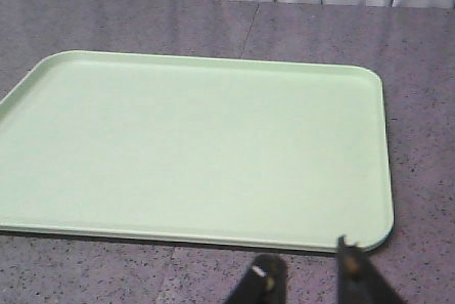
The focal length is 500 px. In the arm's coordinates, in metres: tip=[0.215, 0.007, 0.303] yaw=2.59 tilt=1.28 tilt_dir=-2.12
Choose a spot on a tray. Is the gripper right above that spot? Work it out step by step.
Tray: pixel (222, 152)
Spot straight below the gripper: below the picture
Error right in the picture ≈ -0.079 m
Error up in the picture ≈ 0.290 m
Picture right, in the arm's axes = (cos(yaw), sin(yaw)) = (cos(2.59), sin(2.59)) = (-0.852, 0.524)
Picture up, in the arm's axes = (-sin(yaw), cos(yaw)) = (-0.524, -0.852)
Move = error right · picture right + error up · picture up = -0.079 · (-0.852, 0.524) + 0.290 · (-0.524, -0.852) = (-0.085, -0.288) m
New position = tip + move = (0.215, 0.007) + (-0.085, -0.288) = (0.130, -0.281) m
Distance to move = √((-0.085)² + (-0.288)²) = 0.300 m
Lined up (within 0.02 m)? 0.300 ≥ 0.02, so no
